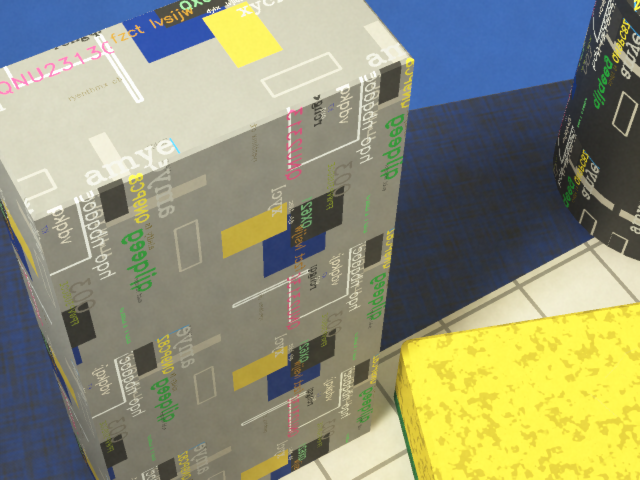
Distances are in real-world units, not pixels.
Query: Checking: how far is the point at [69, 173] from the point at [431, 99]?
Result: In the real scene, the point at [69, 173] and the point at [431, 99] are separated by 50.4 inches, point to point.
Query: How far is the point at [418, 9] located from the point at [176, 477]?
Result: A string stretched from the point at [418, 9] to the point at [176, 477] would measure 51.0 inches.
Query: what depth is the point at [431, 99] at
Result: From the lens, the point at [431, 99] is about 59.0 inches away.
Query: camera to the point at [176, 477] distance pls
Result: The point at [176, 477] appears at a camera distance of 14.0 inches.
